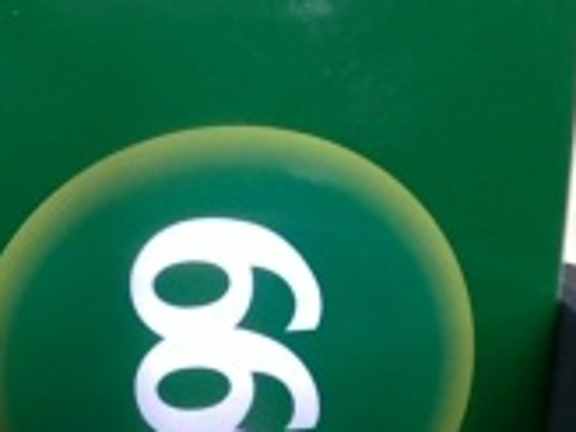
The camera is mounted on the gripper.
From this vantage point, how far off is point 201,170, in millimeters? roughly 76 millimeters
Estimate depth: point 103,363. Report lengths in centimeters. roughly 7.8 centimeters
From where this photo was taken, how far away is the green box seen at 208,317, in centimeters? roughly 7.9 centimeters
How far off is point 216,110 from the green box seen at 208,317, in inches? roughly 0.8 inches
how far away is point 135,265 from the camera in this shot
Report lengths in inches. roughly 3.0 inches
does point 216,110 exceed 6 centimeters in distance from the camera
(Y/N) Y
